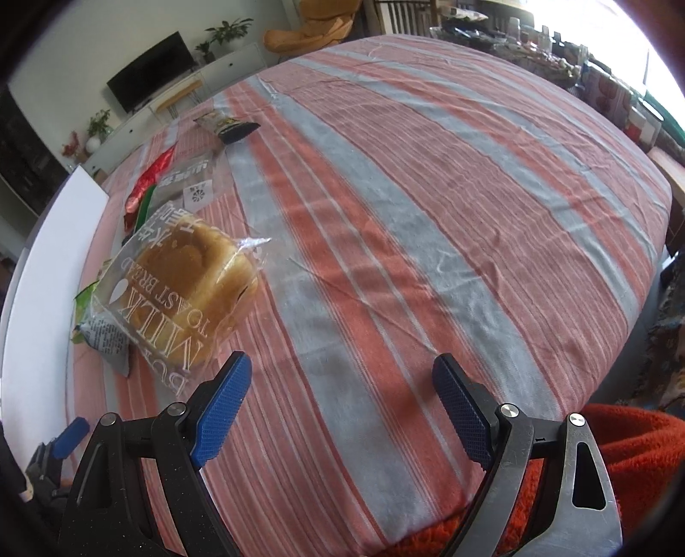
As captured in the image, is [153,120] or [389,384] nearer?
[389,384]

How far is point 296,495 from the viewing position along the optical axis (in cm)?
9.9

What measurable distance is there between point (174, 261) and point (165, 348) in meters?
0.046

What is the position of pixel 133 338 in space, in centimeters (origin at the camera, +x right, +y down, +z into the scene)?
(-10.1, 2.7, 9.9)

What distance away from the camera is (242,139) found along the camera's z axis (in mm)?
261

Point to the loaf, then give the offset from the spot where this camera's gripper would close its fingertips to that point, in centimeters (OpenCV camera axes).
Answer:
[188,282], offset (-7.4, -3.7, -1.6)

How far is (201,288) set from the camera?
11.3 centimetres

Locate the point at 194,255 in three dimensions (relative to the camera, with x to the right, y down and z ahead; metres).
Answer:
(-0.074, -0.014, 0.121)

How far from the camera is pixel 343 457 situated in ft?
0.343

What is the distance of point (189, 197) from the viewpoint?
0.191 m

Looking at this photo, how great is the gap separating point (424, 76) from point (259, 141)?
0.791 feet

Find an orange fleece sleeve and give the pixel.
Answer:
(633, 454)

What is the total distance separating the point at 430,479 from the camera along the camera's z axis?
9.1 cm

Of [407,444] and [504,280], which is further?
[504,280]

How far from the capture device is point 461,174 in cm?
16.7

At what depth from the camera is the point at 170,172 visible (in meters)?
0.222

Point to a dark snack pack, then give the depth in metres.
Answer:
[226, 124], 0.258 metres

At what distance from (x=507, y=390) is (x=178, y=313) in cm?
16.0

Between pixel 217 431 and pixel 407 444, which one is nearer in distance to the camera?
pixel 217 431

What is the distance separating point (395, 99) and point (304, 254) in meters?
0.218
